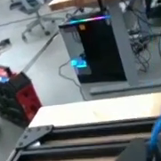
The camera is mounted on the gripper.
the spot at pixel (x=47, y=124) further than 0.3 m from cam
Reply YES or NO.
YES

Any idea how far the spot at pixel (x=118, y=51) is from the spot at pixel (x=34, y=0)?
About 2.35 m

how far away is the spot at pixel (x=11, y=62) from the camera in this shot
About 3.53 m

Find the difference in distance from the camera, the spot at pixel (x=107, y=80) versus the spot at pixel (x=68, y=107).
About 1.71 m

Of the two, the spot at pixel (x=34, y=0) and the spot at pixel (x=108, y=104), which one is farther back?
The spot at pixel (x=34, y=0)

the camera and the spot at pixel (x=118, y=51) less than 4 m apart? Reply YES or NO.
YES

